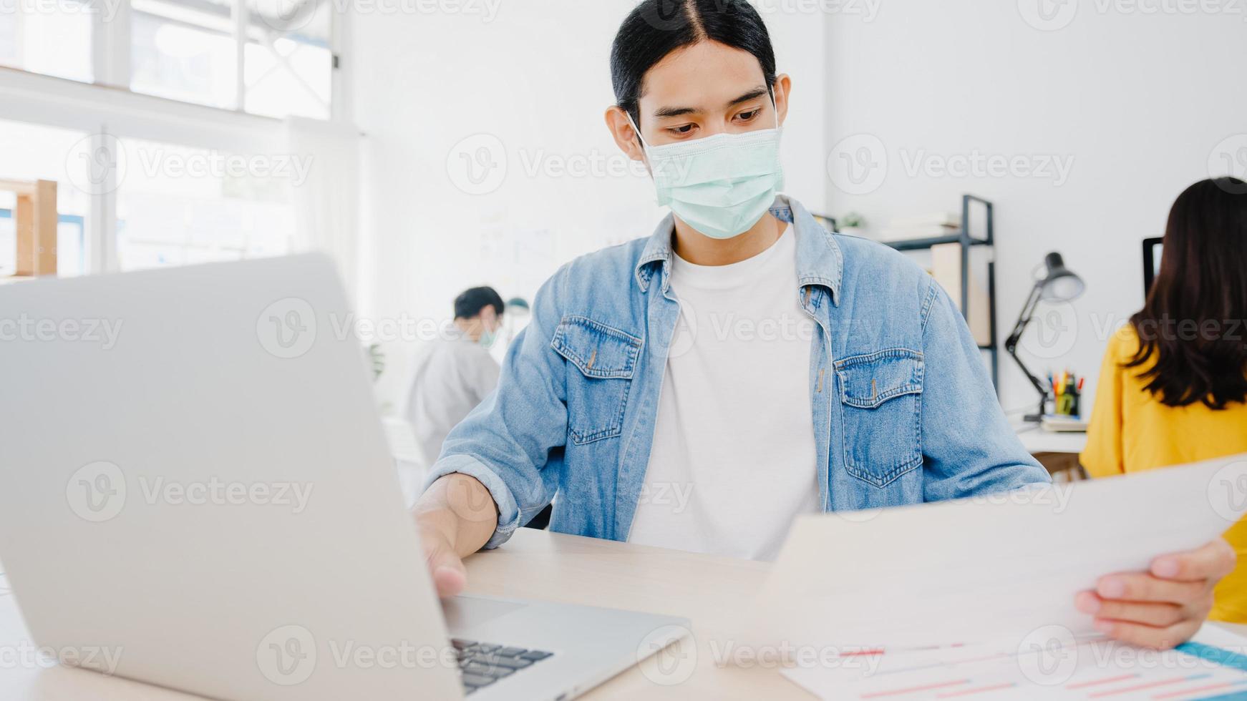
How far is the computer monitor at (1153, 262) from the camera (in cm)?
285.5
